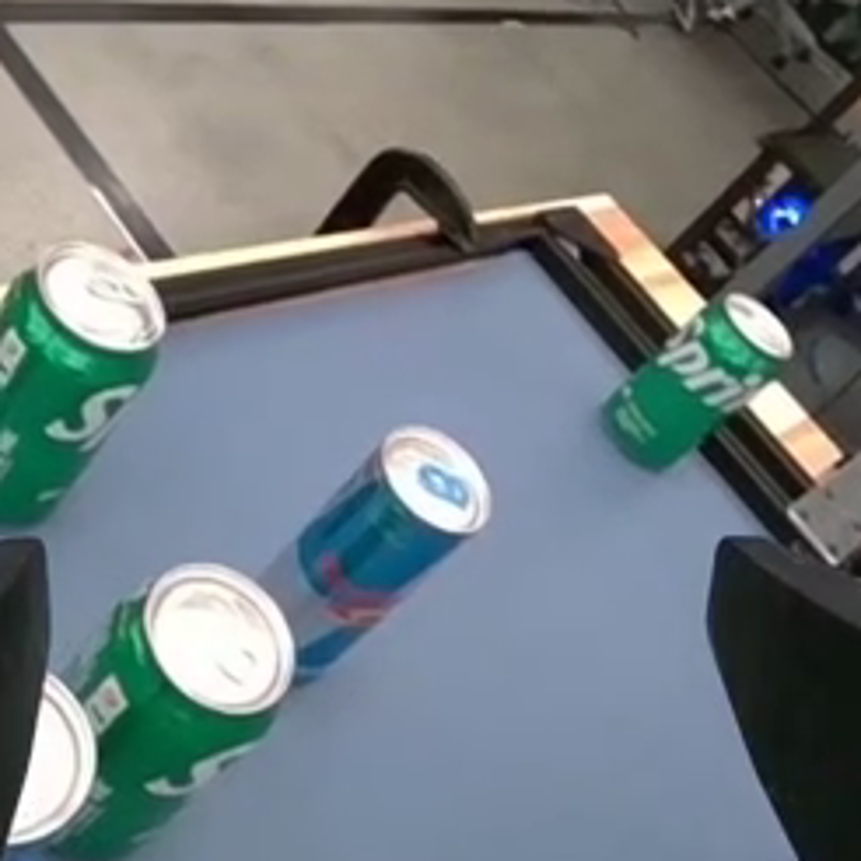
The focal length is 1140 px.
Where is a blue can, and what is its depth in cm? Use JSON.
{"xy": [411, 505], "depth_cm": 44.6}
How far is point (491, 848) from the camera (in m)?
0.536
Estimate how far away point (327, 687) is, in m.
0.548
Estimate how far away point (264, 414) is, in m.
0.636
